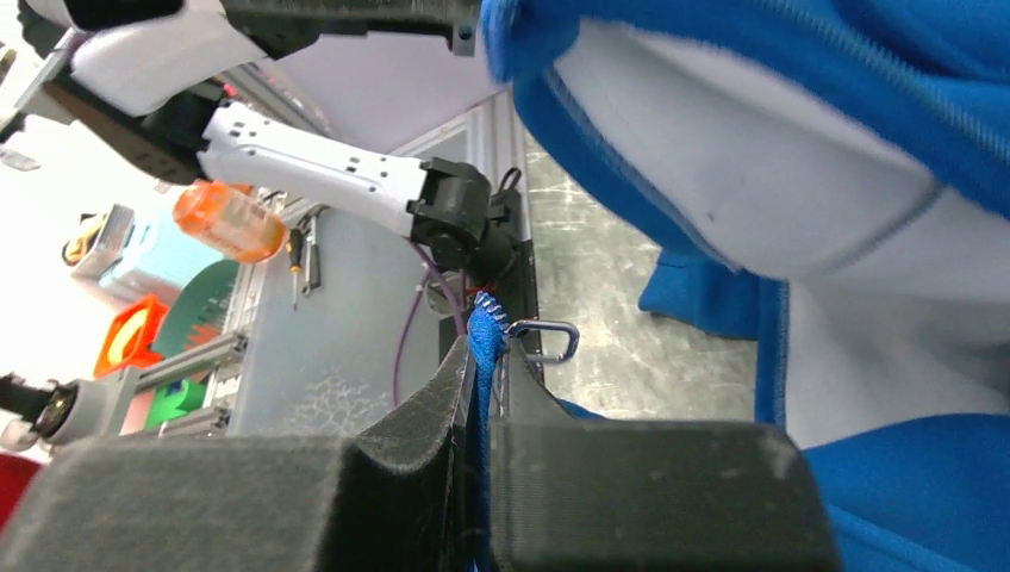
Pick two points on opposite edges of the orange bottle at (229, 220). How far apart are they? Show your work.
Real size ≈ 9.6 cm
Edges: (215, 248), (244, 194)
Apparent size = √((244 − 215)² + (248 − 194)²) = 61 px
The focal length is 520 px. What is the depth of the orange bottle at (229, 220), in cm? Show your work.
Depth = focal length × real size ÷ apparent size = 520 × 9.6 ÷ 61 = 81.8 cm
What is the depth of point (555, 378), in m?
0.51
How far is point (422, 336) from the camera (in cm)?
61.6
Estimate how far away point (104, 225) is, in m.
2.17
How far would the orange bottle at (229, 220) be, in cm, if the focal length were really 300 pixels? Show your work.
Depth = focal length × real size ÷ apparent size = 300 × 9.6 ÷ 61 = 47.2 cm
